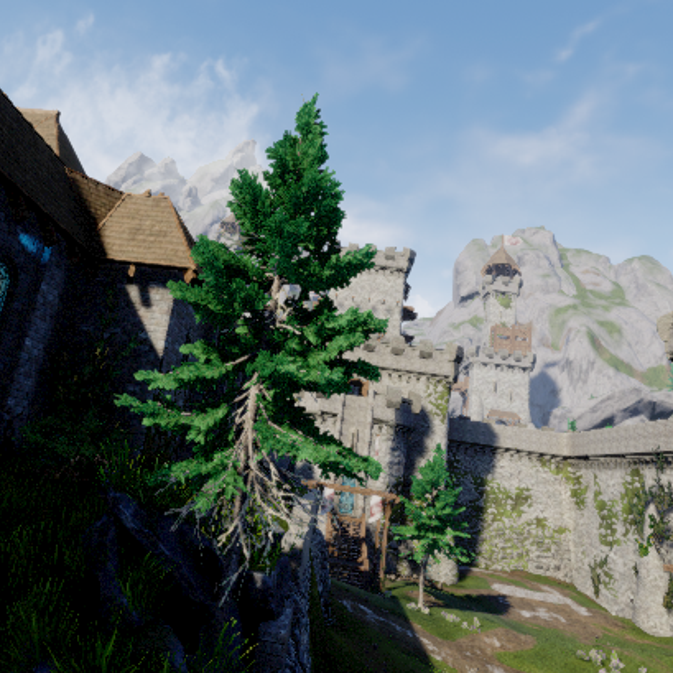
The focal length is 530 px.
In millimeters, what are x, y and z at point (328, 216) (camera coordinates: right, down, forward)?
(-194, -2283, 9846)

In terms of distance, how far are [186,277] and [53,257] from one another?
353 centimetres

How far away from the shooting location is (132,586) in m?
7.71

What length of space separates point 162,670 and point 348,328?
5.18 metres

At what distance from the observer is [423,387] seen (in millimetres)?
58041

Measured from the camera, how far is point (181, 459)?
17420mm

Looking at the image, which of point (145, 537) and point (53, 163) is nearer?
point (145, 537)

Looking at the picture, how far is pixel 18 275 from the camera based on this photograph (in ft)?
38.7

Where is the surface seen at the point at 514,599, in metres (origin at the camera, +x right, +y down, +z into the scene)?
(14.99, 22.61, 49.10)

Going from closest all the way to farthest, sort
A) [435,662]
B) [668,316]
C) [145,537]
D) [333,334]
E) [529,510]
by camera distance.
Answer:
[145,537] < [333,334] < [435,662] < [668,316] < [529,510]

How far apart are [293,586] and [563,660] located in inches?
1122

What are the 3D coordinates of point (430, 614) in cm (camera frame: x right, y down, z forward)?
(606, 1865, 3769)

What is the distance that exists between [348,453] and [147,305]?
28.7ft

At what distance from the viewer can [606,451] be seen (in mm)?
55797

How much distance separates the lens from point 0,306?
1149 centimetres

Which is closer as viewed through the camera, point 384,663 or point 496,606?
point 384,663

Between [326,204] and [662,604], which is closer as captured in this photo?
[326,204]

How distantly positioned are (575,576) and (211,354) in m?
62.7

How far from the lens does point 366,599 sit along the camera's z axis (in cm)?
3341

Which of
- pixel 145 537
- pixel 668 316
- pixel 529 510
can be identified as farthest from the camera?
pixel 529 510

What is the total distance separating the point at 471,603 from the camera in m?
45.8

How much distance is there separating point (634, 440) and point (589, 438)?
845 cm

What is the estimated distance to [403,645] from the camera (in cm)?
2892
